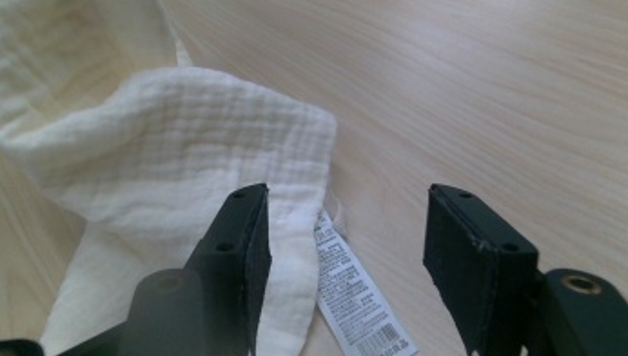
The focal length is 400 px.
The depth of the point at (329, 157) is 225 millimeters.
Along the camera's viewing axis, the point at (578, 276) is 65 millimeters out.
In camera coordinates, the point at (403, 251) has a depth of 194 millimeters.
Comparing the point at (483, 338) with the point at (17, 249), the nearer to the camera is the point at (483, 338).
Judging by eye, the point at (371, 55) is 298 millimeters from the camera.
